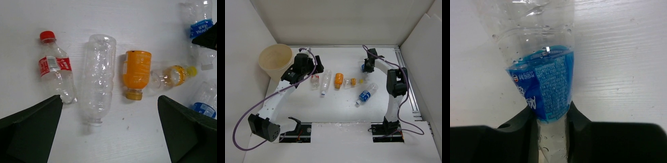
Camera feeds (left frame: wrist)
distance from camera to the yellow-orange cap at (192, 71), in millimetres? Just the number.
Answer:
432
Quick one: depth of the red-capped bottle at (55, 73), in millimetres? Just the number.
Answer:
301
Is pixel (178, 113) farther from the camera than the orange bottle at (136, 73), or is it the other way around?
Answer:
orange bottle at (136, 73)
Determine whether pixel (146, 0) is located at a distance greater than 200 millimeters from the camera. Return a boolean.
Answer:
true
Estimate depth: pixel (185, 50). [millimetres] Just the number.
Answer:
471
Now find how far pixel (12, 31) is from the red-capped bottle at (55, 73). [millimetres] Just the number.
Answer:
133
